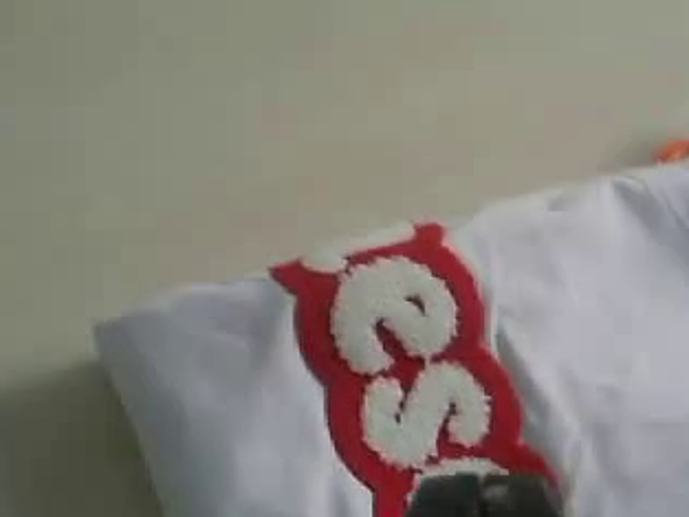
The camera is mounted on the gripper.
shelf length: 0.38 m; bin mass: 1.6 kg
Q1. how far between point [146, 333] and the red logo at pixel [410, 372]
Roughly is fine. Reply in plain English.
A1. I get 90 millimeters.

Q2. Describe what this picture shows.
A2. A folded white cloth with fuzzy white letters on a red backing lies on a pale surface, with a bit of something orange at the right edge and a dark object at the bottom edge.

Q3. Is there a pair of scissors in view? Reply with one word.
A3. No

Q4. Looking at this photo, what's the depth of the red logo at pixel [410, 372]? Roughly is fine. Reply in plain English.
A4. Approximately 377 millimeters.

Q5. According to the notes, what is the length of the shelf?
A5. The shelf is 0.38 m long.

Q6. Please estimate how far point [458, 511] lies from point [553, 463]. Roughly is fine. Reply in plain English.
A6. Best guess: 284 millimeters.

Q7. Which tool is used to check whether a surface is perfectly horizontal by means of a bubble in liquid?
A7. A spirit level is used for that.

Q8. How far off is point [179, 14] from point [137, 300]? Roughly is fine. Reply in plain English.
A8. Around 152 millimeters.

